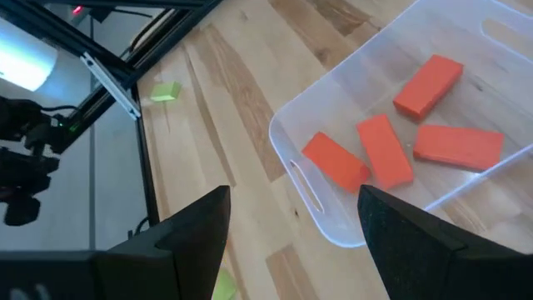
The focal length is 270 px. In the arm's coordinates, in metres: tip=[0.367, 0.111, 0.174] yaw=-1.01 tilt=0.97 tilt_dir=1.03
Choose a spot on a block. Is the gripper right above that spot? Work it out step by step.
Block: pixel (389, 162)
Going straight down, the gripper lands at: (389, 248)
Error right in the picture ≈ 0.020 m
Error up in the picture ≈ 0.067 m
Picture right, in the arm's axes = (cos(yaw), sin(yaw)) = (cos(-1.01), sin(-1.01)) = (0.532, -0.847)
Picture up, in the arm's axes = (-sin(yaw), cos(yaw)) = (0.847, 0.532)
Move = error right · picture right + error up · picture up = 0.020 · (0.532, -0.847) + 0.067 · (0.847, 0.532) = (0.067, 0.019) m
New position = tip + move = (0.367, 0.111) + (0.067, 0.019) = (0.434, 0.130) m
Distance to move = √(0.067² + 0.019²) = 0.070 m
Lined up (within 0.02 m)? 0.070 ≥ 0.02, so no
